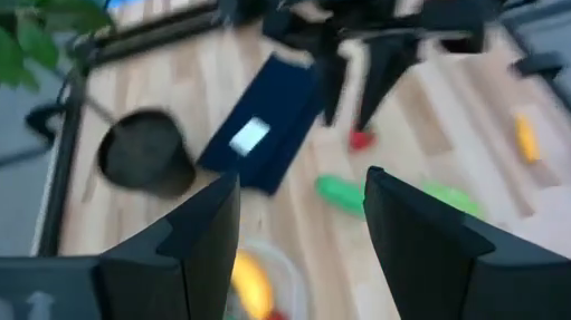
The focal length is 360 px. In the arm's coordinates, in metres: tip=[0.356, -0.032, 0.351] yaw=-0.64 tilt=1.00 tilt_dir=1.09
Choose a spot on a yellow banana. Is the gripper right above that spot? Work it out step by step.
Yellow banana: pixel (251, 284)
Spot straight below the gripper: below the image
Offset right in the image ≈ -0.105 m
Offset up in the image ≈ 0.044 m
Image right, in the arm's axes = (cos(yaw), sin(yaw)) = (cos(-0.64), sin(-0.64)) = (0.802, -0.597)
Image up, in the arm's axes = (-sin(yaw), cos(yaw)) = (0.597, 0.802)
Move = offset right × image right + offset up × image up = -0.105 × (0.802, -0.597) + 0.044 × (0.597, 0.802) = (-0.058, 0.098) m
Goal = tip + move = (0.356, -0.032) + (-0.058, 0.098) = (0.298, 0.066) m
Length of the move = √((-0.058)² + 0.098²) = 0.114 m
Lined up (within 0.02 m)? 0.114 ≥ 0.02, so no
